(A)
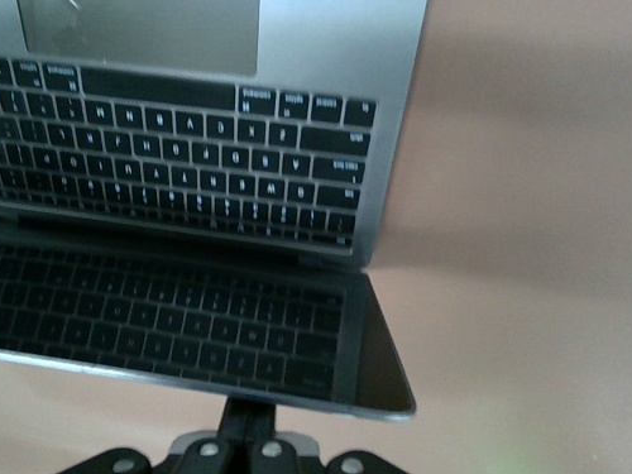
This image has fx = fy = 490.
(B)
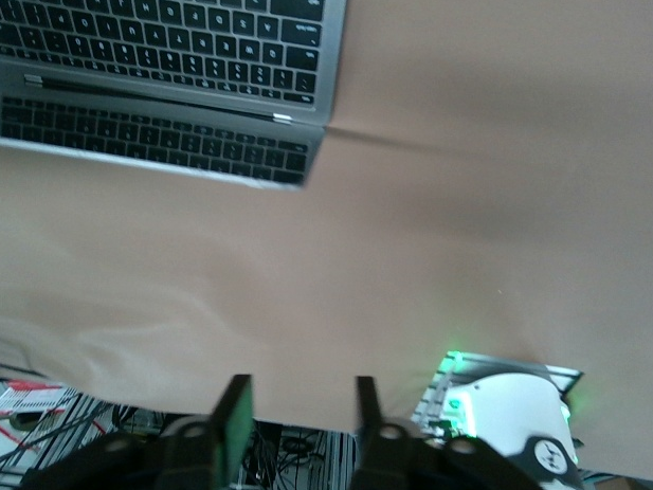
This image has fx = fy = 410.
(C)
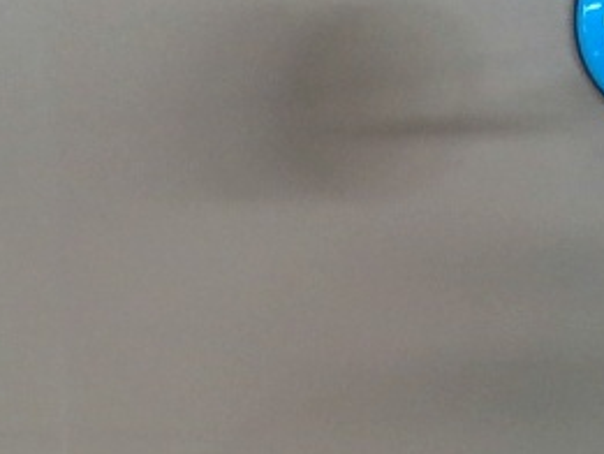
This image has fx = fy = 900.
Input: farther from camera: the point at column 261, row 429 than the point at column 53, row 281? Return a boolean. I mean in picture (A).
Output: false
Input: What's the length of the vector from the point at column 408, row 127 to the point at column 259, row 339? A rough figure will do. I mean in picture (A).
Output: approximately 6 in
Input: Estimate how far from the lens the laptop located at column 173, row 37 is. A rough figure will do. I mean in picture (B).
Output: approximately 13 in
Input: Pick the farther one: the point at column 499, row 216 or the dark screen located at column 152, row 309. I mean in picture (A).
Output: the point at column 499, row 216
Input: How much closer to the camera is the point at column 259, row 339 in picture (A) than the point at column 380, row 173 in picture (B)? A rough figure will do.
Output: 6 in
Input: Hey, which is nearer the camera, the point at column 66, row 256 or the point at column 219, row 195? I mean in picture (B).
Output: the point at column 219, row 195
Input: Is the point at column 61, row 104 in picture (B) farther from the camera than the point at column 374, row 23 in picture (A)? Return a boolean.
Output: true
